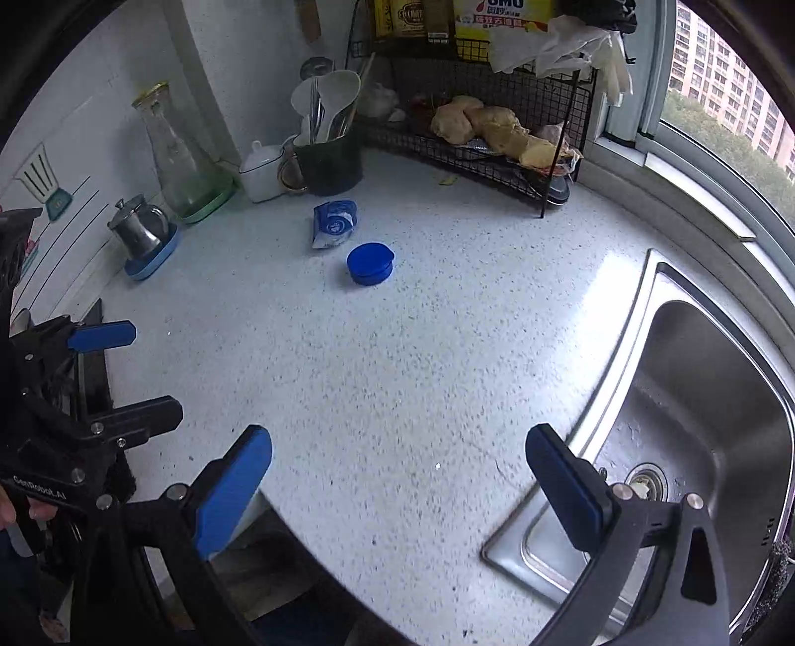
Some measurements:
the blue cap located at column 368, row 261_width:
4.3cm
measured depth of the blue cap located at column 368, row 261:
27.4cm
